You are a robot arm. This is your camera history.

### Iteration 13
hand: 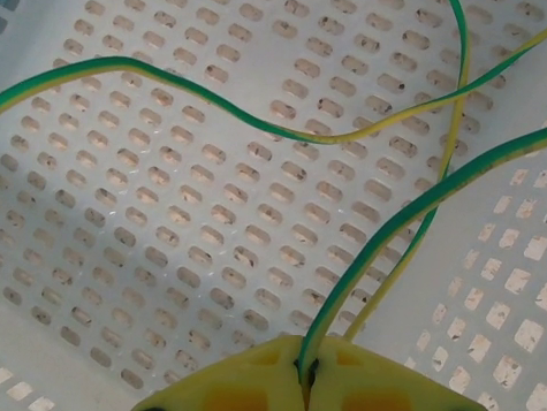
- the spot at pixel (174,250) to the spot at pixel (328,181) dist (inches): 2.7
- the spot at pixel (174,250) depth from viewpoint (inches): 7.2

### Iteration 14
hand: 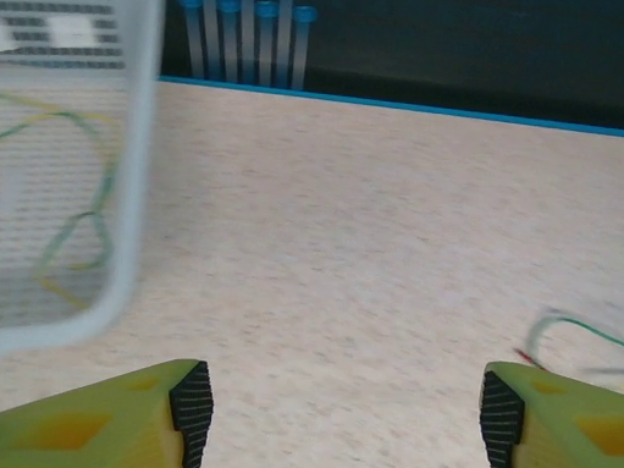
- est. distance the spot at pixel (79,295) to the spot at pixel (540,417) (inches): 14.8
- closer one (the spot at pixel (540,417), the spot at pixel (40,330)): spot at pixel (540,417)
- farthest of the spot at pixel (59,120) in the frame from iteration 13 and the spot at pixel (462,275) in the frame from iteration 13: spot at pixel (59,120) in the frame from iteration 13

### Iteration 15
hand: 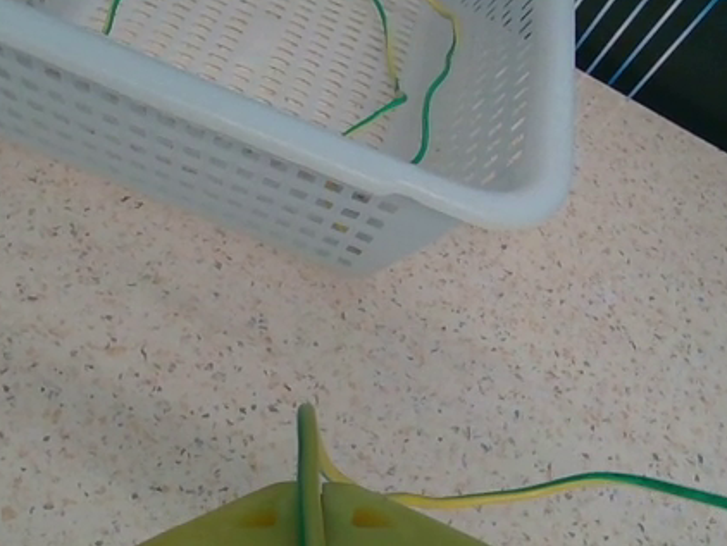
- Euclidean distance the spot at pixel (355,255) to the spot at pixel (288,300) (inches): 1.5
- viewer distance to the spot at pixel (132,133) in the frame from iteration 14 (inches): 13.1

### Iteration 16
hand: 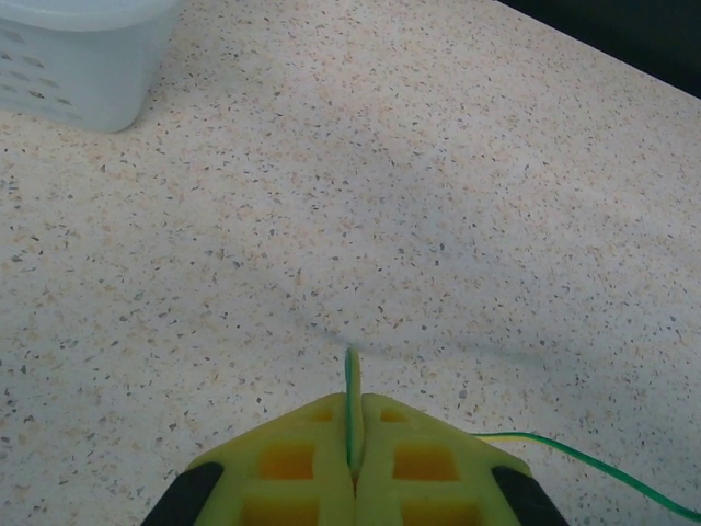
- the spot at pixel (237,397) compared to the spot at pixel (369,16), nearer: spot at pixel (237,397)

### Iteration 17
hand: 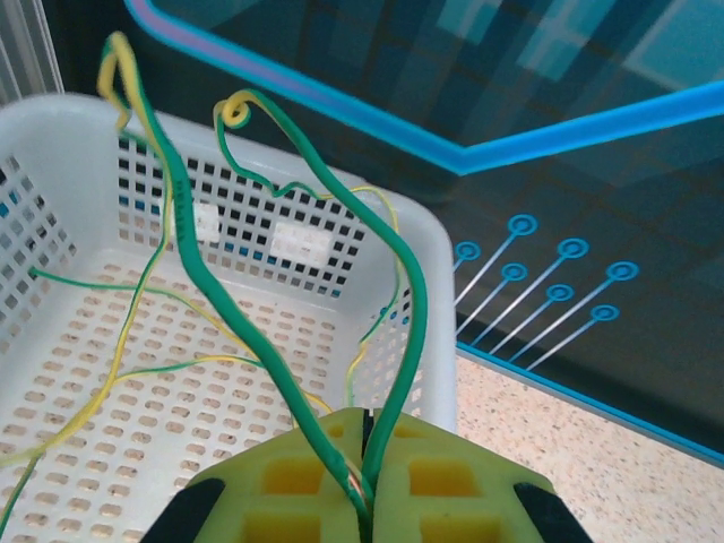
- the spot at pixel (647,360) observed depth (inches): 13.3
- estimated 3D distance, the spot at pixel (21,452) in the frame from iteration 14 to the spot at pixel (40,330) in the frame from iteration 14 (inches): 8.8
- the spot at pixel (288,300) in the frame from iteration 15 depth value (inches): 11.7
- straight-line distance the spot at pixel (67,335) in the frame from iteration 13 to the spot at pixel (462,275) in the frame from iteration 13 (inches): 6.3
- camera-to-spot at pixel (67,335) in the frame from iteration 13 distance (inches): 7.5
